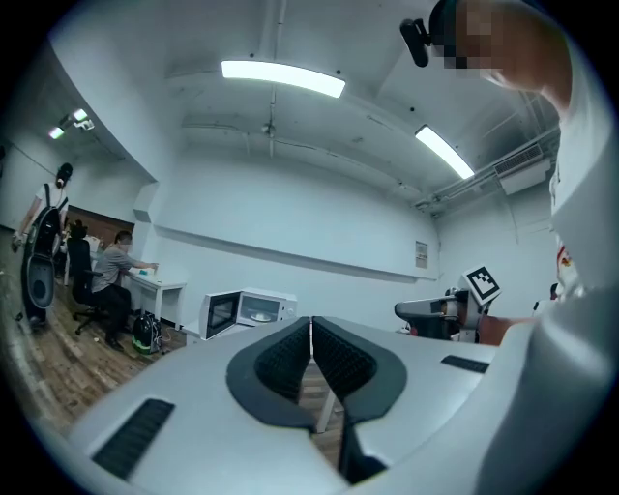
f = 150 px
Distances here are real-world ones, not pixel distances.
Give me the direct distance from point (348, 259) to point (319, 233).
Answer:
approximately 0.60 m
Give me the direct distance from point (179, 258) to point (403, 279).
Answer:
approximately 3.92 m
Give me the direct distance from point (379, 318) to point (248, 272).
Answer:
approximately 2.34 m
Tell which is farther away: point (248, 272) or point (403, 279).
Answer:
point (403, 279)
What is the depth value of point (348, 259)?
Answer:
approximately 2.21 m
Guess how far point (179, 258) is from the lens.
Answer:
approximately 1.76 m
Find the depth of point (319, 233).
Answer:
approximately 2.17 m
I'd like to know how much farther point (379, 318) is than point (238, 218) from where the camera is.
Answer:
approximately 0.37 m
